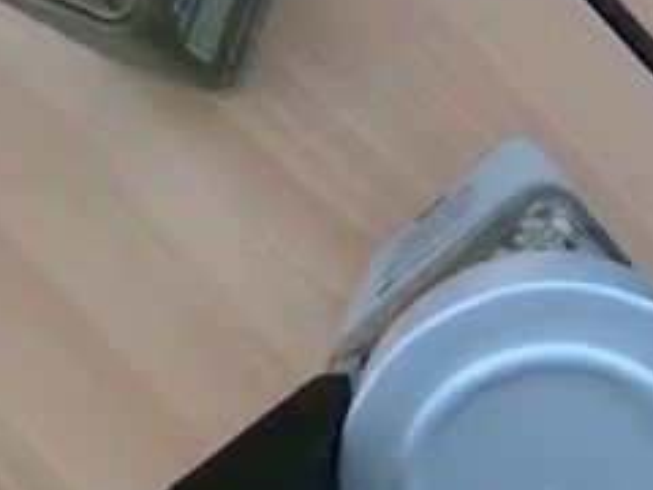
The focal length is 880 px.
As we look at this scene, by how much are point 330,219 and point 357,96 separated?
0.03 metres

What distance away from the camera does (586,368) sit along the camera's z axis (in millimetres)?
83

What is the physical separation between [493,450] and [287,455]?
21 millimetres

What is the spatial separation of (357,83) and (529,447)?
157 millimetres

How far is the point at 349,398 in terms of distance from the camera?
3.72 inches

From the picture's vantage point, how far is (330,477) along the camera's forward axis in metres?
0.09

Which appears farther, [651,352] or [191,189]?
[191,189]

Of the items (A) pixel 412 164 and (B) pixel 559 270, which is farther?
(A) pixel 412 164

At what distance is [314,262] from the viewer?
0.756ft

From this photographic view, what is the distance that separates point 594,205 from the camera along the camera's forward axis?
0.22m

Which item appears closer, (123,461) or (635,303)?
(635,303)

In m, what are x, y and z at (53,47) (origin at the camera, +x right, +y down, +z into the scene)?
(-0.069, -0.050, 0.240)

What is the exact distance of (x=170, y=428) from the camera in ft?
0.77

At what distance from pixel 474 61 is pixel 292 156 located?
0.173ft

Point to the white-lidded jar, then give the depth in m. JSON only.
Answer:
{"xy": [545, 472], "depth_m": 0.086}

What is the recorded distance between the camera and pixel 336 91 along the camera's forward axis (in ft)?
0.75

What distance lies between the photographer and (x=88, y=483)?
23.8 centimetres

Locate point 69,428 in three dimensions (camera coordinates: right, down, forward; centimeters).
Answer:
(-6.5, 4.8, 23.9)
